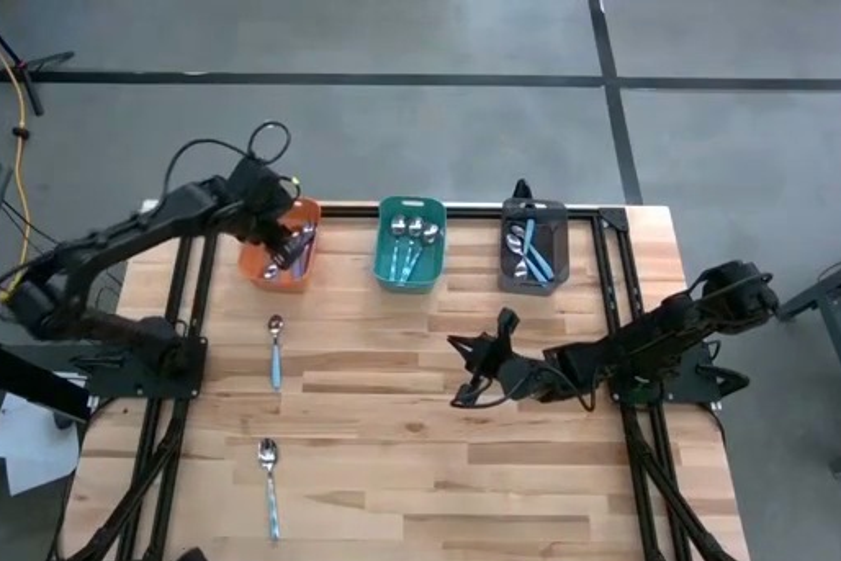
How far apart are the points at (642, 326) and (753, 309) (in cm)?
13.1
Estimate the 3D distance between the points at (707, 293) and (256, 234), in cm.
70.8
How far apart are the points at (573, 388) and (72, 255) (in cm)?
73.1
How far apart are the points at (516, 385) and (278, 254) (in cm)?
46.1
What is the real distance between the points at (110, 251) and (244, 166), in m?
0.236
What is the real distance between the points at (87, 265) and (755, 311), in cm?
85.8
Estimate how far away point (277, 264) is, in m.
0.922
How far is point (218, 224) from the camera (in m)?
0.796
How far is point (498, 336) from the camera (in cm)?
90.7
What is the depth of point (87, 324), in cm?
74.7
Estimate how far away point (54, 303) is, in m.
0.669
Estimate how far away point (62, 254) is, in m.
0.671
